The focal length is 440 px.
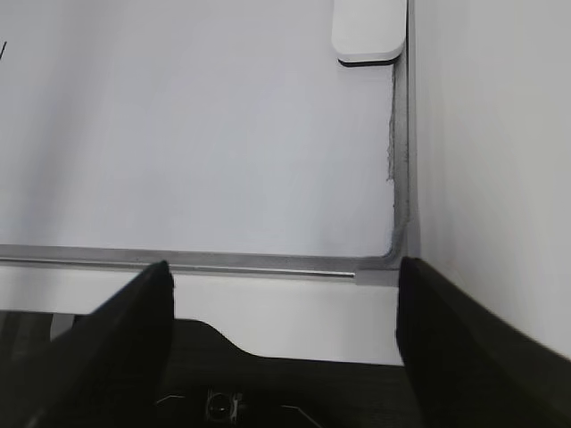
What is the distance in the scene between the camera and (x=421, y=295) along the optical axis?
10.1 cm

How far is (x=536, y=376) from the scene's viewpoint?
69 mm

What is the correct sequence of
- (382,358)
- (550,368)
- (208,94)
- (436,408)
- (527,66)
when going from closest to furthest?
(550,368) < (436,408) < (382,358) < (527,66) < (208,94)

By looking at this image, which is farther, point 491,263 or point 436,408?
point 491,263

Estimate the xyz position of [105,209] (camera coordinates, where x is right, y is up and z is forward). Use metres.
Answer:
(-0.165, -0.010, 0.399)

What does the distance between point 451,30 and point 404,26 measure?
54 millimetres

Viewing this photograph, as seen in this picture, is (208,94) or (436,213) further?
(208,94)

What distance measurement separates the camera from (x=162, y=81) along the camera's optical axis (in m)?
0.433

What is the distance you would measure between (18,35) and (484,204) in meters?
0.516

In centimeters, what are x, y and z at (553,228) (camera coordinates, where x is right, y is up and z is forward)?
(19.4, -2.3, 32.2)

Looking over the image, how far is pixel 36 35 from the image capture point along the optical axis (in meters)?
0.490

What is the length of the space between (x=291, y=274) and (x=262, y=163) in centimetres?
10.1

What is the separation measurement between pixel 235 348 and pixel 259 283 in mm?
53

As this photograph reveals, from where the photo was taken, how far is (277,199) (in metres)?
0.367

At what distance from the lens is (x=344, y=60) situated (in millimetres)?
379

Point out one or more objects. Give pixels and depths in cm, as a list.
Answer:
- eraser (367, 31): 37.3 cm

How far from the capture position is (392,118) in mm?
362

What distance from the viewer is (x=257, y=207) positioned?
36.9 cm
